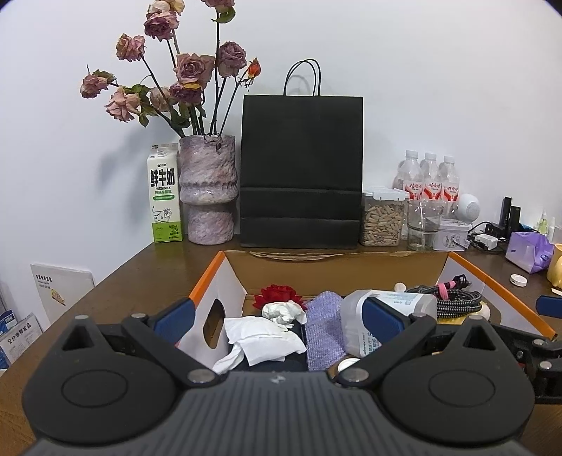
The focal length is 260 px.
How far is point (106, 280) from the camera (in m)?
0.39
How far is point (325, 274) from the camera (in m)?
0.34
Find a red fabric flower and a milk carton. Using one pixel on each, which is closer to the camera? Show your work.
Red fabric flower: pixel (276, 293), depth ≈ 30.8 cm
Milk carton: pixel (162, 160), depth ≈ 54.6 cm
Depths: 30.8 < 54.6
Answer: red fabric flower
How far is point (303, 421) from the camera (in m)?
0.04
